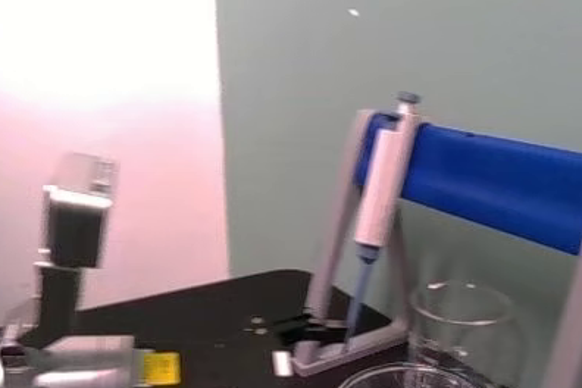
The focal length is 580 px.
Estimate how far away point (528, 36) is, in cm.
51.1
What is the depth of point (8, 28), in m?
0.824
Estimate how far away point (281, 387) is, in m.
0.366
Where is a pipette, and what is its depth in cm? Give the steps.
Pixel: (390, 159)
Edge pixels: (346, 348), (405, 93)
Apparent size = √((405 - 346)² + (348 - 93)²) = 262 px
True size ≈ 22.1 cm
Depth = focal length · true size / apparent size = 580 · 22.1 / 262 = 48.9 cm
